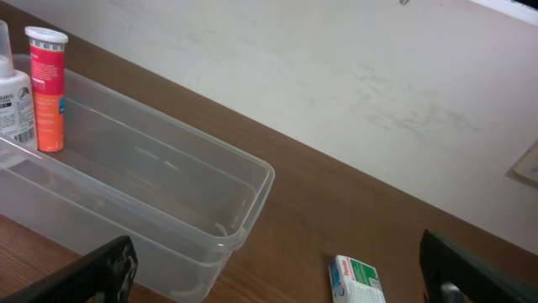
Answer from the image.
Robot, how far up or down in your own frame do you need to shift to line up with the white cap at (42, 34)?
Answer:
up 2.5 inches
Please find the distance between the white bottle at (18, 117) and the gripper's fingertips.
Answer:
12.4 inches
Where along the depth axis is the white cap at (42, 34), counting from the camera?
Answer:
10.6 inches
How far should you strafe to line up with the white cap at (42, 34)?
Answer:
left 8.9 inches
